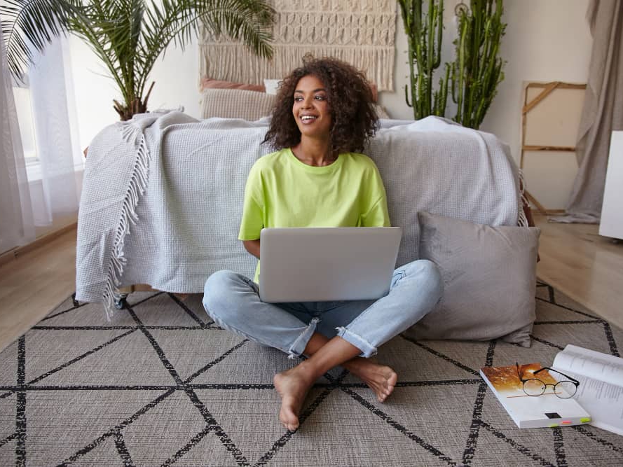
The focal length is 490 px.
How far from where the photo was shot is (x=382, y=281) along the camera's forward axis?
1186 mm

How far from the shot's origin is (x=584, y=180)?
354 cm

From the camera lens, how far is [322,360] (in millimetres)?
1185

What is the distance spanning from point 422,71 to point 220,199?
2350 mm

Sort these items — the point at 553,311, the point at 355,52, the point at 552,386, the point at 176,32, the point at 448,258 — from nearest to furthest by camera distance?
the point at 552,386 → the point at 448,258 → the point at 553,311 → the point at 176,32 → the point at 355,52

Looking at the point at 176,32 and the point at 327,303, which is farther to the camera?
the point at 176,32

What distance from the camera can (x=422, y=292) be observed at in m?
1.20

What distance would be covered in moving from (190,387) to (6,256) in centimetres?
154

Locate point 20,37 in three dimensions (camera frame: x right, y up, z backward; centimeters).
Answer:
(-123, 83, -209)

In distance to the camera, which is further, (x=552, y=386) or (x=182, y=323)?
(x=182, y=323)

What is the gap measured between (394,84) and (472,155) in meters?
2.20

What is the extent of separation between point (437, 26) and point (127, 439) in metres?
3.35

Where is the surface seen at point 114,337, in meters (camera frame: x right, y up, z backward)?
(-0.60, -0.32, -1.52)

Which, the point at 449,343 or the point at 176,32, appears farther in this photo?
the point at 176,32

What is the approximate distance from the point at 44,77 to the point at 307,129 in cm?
177

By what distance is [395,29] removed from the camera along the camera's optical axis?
354 centimetres

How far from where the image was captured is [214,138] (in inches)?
61.9

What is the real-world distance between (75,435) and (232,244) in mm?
713

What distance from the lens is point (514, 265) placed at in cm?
147

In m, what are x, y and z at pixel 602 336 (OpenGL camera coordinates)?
(0.93, -0.33, -1.56)

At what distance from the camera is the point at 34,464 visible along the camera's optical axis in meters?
0.95

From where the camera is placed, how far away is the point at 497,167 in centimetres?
162

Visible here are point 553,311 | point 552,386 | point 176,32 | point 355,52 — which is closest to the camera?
point 552,386
